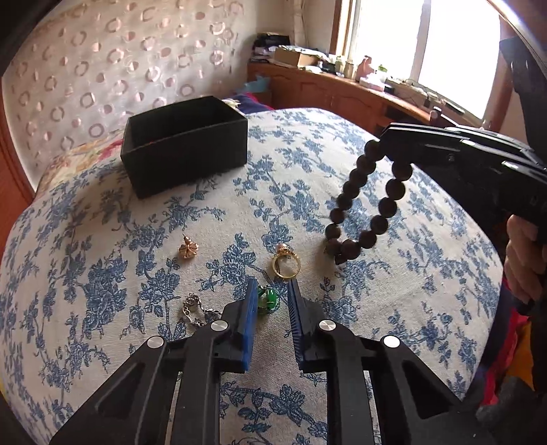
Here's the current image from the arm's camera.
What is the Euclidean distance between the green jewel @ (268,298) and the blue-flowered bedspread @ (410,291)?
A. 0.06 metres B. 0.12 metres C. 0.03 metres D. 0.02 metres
B
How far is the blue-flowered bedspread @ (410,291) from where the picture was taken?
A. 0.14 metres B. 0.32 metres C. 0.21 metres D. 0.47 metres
A
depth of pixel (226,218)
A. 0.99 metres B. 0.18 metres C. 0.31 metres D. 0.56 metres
B
